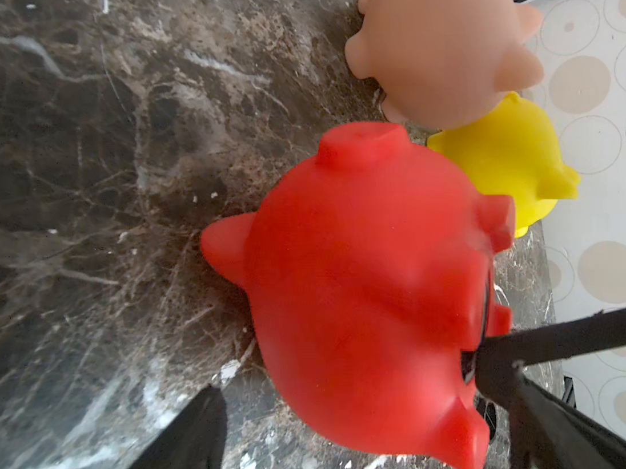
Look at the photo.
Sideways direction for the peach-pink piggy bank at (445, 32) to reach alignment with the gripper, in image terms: left.
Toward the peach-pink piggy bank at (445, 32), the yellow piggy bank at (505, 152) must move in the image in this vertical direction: up.
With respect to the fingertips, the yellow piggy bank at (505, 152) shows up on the right side of the frame.
